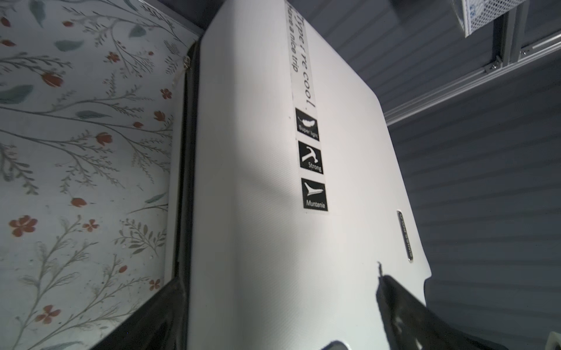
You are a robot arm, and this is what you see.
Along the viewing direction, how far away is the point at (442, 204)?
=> 65.2 cm from the camera.
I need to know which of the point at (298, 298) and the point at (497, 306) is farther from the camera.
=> The farther one is the point at (497, 306).
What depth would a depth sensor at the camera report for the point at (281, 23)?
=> That's 17.4 cm.
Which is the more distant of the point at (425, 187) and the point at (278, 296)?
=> The point at (425, 187) is the farther one.
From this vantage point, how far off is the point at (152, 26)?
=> 31.8 cm from the camera.
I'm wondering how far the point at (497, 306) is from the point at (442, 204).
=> Approximately 28.0 cm.
